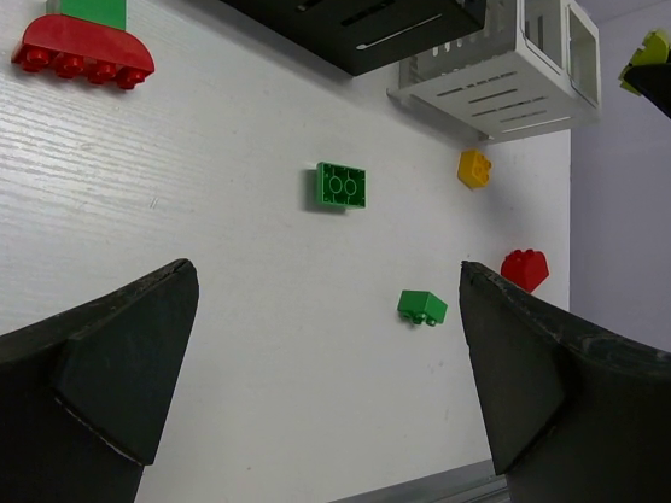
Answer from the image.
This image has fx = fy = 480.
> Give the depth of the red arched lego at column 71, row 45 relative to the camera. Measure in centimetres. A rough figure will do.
24
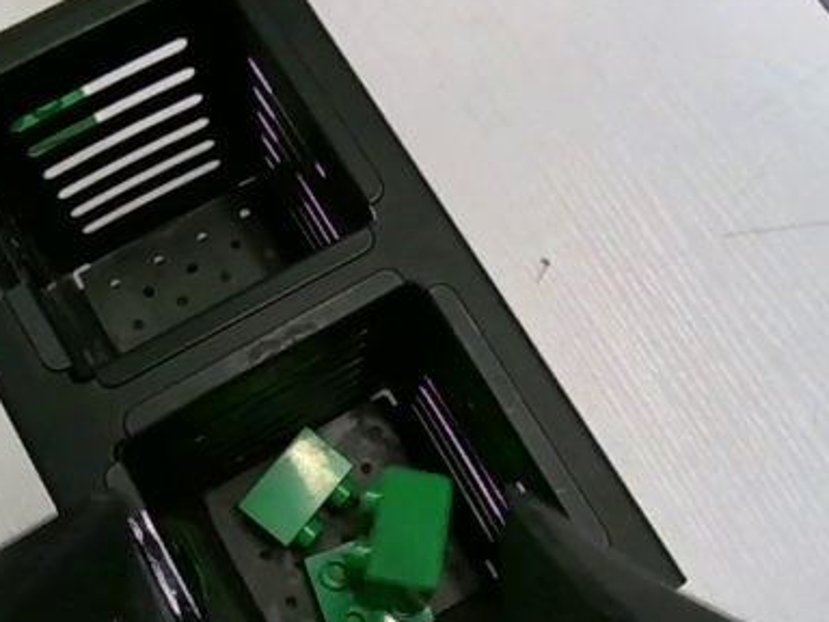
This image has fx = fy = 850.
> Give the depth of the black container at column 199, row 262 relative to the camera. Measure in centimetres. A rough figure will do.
30
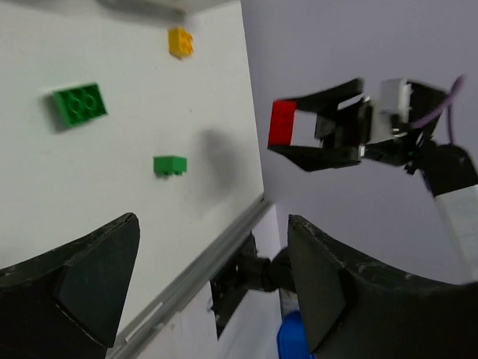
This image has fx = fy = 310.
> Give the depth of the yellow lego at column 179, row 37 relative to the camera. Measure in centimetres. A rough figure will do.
43
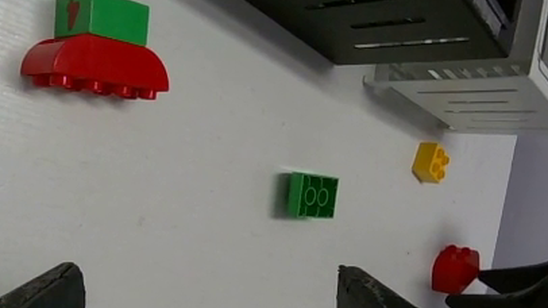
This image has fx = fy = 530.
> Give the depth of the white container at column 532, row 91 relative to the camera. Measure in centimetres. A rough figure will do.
39
